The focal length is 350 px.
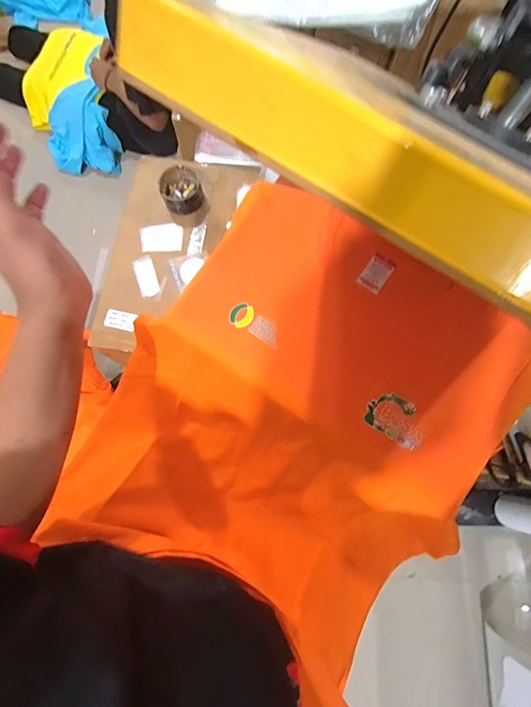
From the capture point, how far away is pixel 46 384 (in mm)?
302

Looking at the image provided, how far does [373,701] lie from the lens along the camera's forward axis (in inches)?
37.02

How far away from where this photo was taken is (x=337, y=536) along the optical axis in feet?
1.537

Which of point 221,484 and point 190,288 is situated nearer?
point 190,288

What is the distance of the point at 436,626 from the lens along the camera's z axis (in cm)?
100.9

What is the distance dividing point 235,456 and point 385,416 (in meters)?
0.209

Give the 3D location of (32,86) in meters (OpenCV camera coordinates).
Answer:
(-0.924, -1.061, 1.375)

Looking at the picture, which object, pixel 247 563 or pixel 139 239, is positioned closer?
pixel 247 563

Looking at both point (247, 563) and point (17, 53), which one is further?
point (17, 53)

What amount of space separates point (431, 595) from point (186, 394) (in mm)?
1076

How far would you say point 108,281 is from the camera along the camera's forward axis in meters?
0.676

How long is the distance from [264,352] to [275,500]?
0.754 feet

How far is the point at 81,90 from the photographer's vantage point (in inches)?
48.88

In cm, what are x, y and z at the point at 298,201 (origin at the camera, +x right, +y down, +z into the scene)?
(4.2, -19.4, 44.3)

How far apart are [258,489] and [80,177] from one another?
4.675ft

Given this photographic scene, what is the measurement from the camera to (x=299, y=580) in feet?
1.480

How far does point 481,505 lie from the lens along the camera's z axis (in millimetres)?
945

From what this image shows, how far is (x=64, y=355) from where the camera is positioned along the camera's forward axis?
0.303 meters

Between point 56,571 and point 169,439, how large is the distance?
184 mm

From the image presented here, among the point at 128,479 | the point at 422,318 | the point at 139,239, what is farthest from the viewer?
the point at 139,239

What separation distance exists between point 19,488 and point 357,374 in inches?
13.61

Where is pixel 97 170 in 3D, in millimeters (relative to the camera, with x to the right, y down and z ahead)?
(-646, -705, 1333)

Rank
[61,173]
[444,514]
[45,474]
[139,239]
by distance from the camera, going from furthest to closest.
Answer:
[61,173], [139,239], [444,514], [45,474]
